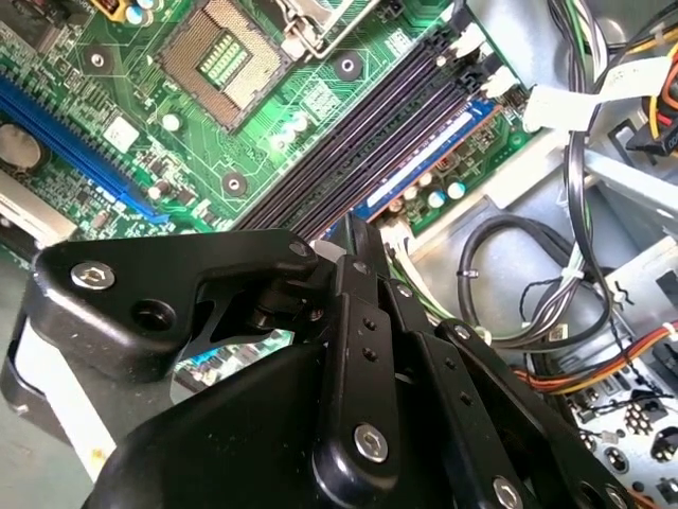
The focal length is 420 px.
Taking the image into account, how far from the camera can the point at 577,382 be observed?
0.627ft

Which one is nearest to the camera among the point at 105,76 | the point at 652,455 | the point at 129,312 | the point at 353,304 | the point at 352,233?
the point at 129,312

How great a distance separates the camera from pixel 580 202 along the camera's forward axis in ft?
0.519

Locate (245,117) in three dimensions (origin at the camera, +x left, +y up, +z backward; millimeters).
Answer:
(41, 60, -185)

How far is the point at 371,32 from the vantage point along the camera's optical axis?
0.171 meters

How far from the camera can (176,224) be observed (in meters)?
0.210

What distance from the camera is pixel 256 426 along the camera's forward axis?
0.065 meters

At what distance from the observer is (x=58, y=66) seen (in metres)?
0.178

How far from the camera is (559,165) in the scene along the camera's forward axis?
210 mm

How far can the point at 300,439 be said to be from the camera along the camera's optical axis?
6.7 centimetres

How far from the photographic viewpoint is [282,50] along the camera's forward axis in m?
0.173

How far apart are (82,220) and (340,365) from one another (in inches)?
7.44

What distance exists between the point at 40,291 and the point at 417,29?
16.4 cm

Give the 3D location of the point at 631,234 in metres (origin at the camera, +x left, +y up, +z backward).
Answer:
(-0.149, 0.010, -0.211)

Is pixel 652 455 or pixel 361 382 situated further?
pixel 652 455

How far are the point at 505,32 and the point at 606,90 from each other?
0.174ft

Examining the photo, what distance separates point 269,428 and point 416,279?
12.1cm

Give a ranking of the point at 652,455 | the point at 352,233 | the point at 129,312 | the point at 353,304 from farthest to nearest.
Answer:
the point at 652,455, the point at 352,233, the point at 353,304, the point at 129,312

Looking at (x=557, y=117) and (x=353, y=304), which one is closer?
(x=353, y=304)

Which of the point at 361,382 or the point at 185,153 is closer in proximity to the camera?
the point at 361,382

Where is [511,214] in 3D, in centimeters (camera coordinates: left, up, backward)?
(-8.9, 2.0, -21.5)

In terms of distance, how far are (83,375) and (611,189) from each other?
0.696 ft

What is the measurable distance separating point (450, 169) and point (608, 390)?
0.550 ft
